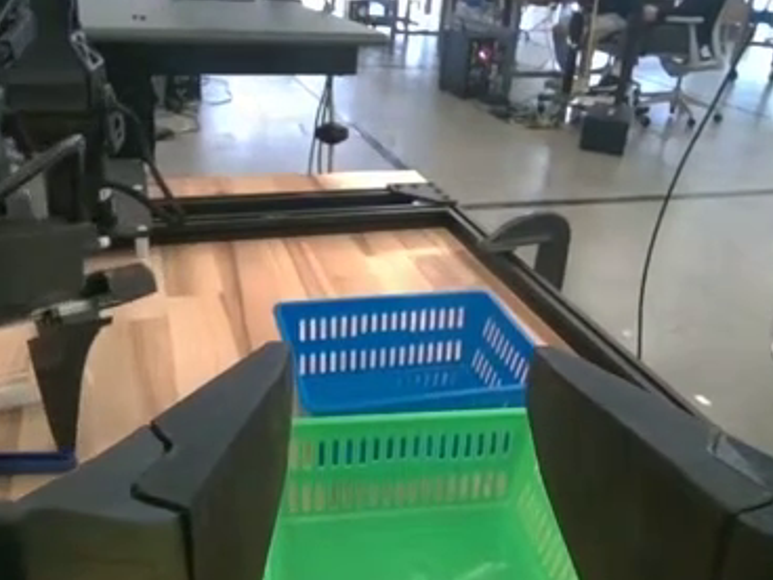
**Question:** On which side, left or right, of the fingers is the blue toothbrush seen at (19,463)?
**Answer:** Left, as far as I can tell.

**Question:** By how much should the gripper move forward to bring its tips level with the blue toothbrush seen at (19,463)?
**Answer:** 0.207 m forward.

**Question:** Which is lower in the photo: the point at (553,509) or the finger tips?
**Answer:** In the photo, the point at (553,509) appears lower than the finger tips.

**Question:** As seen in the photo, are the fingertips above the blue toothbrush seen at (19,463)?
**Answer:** Yes.

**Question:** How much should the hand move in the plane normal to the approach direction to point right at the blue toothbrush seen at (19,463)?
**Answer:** The gripper should go 0.195 m left and 0.181 m down.

